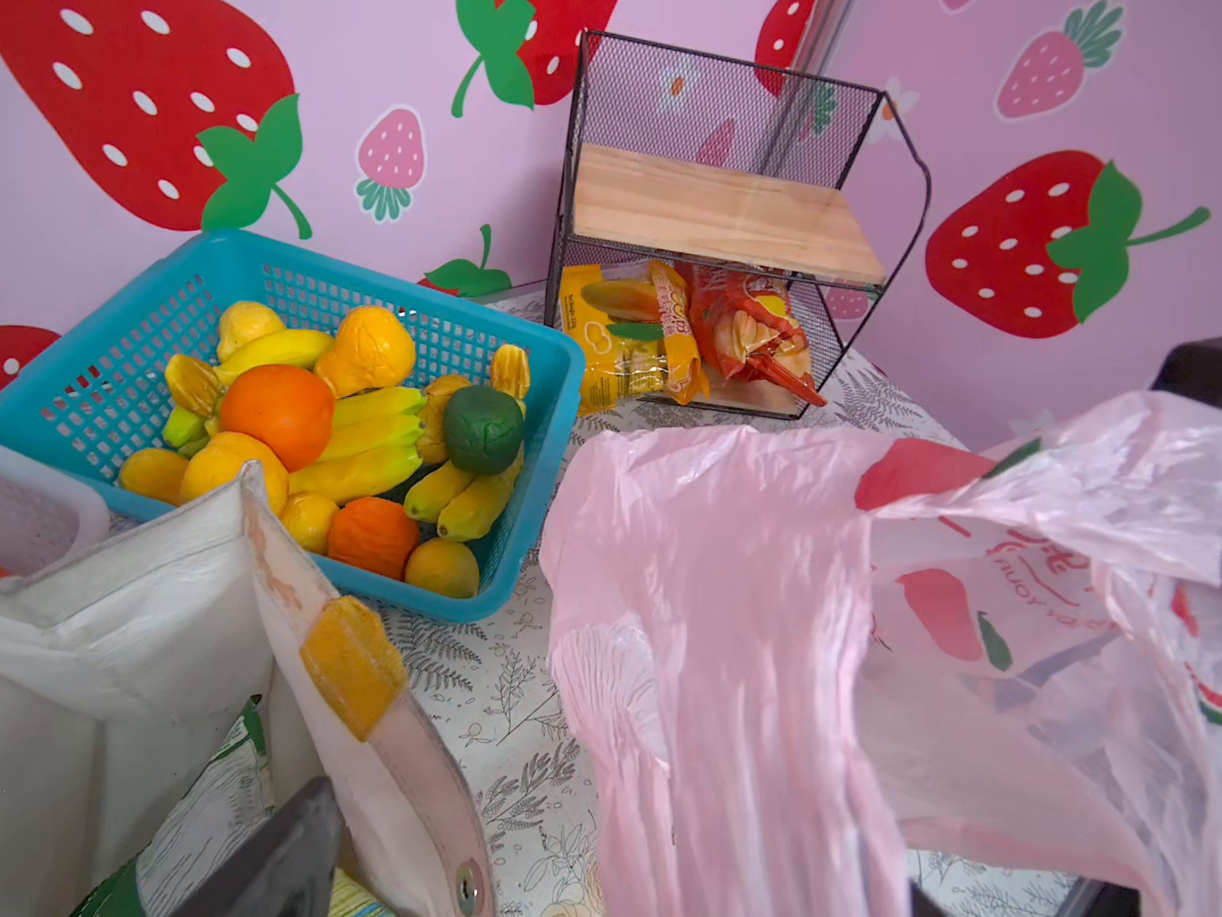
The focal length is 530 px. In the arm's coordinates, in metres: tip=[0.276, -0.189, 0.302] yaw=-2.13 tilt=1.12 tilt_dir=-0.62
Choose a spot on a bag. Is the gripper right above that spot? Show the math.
Bag: pixel (31, 709)
Where the gripper would land: (496, 898)
Gap right in the image: about -0.187 m
Gap up in the image: about 0.048 m
Image right, in the arm's axes = (cos(yaw), sin(yaw)) = (cos(-2.13), sin(-2.13)) = (-0.531, -0.848)
Image up, in the arm's axes = (-sin(yaw), cos(yaw)) = (0.848, -0.531)
Move = gap right * image right + gap up * image up = -0.187 * (-0.531, -0.848) + 0.048 * (0.848, -0.531) = (0.140, 0.133) m
Target = tip + move = (0.276, -0.189) + (0.140, 0.133) = (0.416, -0.056) m
Distance to move = sqrt(0.140^2 + 0.133^2) = 0.193 m
Lined up (within 0.02 m)? 0.193 >= 0.02, so no
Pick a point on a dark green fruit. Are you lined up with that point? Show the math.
Dark green fruit: pixel (486, 421)
Where the gripper would land: (496, 898)
Gap right in the image: about -0.031 m
Gap up in the image: about 0.274 m
Image right, in the arm's axes = (cos(yaw), sin(yaw)) = (cos(-2.13), sin(-2.13)) = (-0.531, -0.848)
Image up, in the arm's axes = (-sin(yaw), cos(yaw)) = (0.848, -0.531)
Move = gap right * image right + gap up * image up = -0.031 * (-0.531, -0.848) + 0.274 * (0.848, -0.531) = (0.249, -0.119) m
Target = tip + move = (0.276, -0.189) + (0.249, -0.119) = (0.525, -0.308) m
Distance to move = sqrt(0.249^2 + (-0.119)^2) = 0.276 m
Lined up (within 0.02 m)? 0.276 >= 0.02, so no
